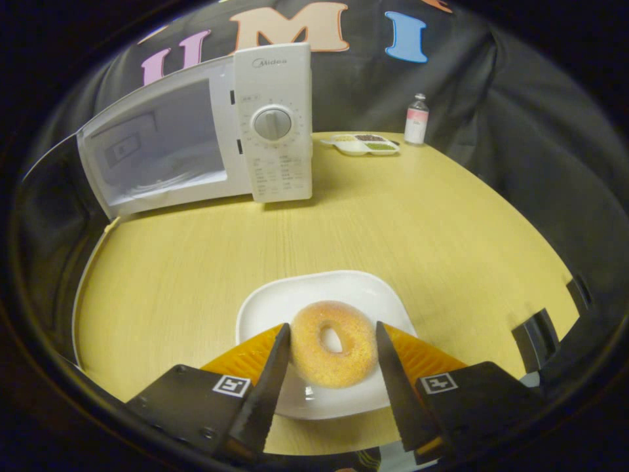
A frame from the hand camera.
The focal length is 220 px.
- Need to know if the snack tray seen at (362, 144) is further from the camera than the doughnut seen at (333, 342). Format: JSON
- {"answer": true}
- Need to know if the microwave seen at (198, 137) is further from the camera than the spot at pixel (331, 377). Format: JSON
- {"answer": true}
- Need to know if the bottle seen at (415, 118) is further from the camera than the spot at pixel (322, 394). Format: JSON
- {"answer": true}
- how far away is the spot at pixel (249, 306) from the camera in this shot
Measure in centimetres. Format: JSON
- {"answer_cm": 16.8}
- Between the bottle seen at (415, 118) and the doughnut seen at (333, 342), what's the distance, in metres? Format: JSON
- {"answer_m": 0.619}
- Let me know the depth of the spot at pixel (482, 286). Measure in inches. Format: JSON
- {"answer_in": 6.7}
